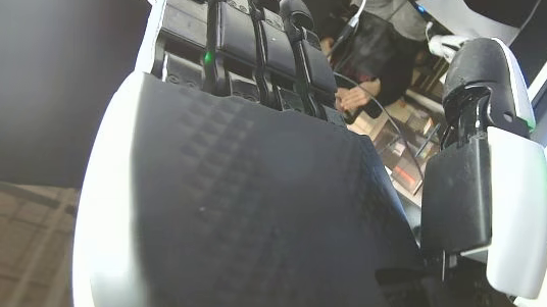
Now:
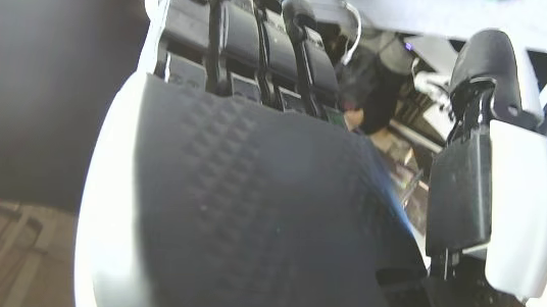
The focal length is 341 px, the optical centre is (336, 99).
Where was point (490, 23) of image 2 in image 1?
out of view
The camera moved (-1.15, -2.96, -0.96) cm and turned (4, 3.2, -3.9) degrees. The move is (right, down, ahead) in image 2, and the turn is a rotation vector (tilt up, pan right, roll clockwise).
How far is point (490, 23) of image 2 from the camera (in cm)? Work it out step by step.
Match in image 1: out of view, so can't triangulate
Depth: about 46.1 cm
